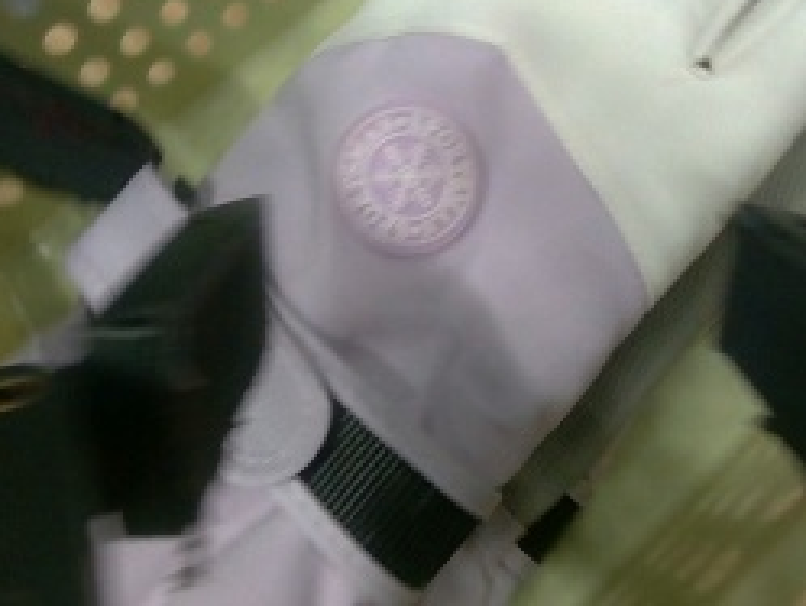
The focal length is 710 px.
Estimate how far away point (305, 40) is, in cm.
24.6
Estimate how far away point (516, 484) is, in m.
0.149
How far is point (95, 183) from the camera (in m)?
0.151
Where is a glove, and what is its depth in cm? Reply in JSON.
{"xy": [519, 137], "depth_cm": 14.2}
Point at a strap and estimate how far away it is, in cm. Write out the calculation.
Location: (406, 523)
Edges: (321, 451), (447, 557)
Span in the image = √((447 - 321)² + (557 - 451)²) = 165 px
Real span ≈ 2.8 cm
Distance = focal length · real span / span in the image = 710 · 2.8 / 165 = 12.0 cm
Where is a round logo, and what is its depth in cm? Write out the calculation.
Location: (406, 157)
Edges: (407, 108), (407, 251)
Span in the image = 251 - 108 = 143 px
Real span ≈ 2.8 cm
Distance = focal length · real span / span in the image = 710 · 2.8 / 143 = 13.9 cm
